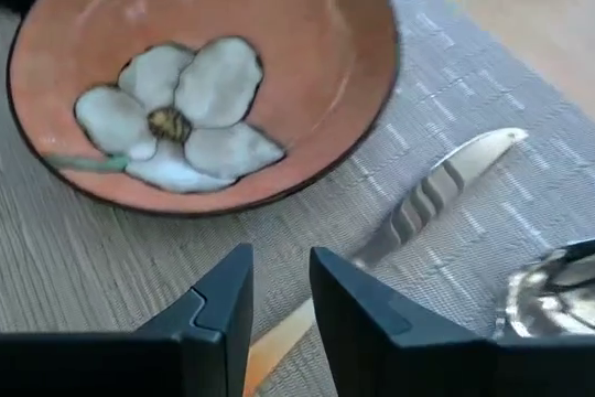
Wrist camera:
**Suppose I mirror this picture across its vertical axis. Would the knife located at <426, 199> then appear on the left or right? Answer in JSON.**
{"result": "left"}

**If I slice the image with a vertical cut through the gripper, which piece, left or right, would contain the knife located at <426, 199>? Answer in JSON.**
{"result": "right"}

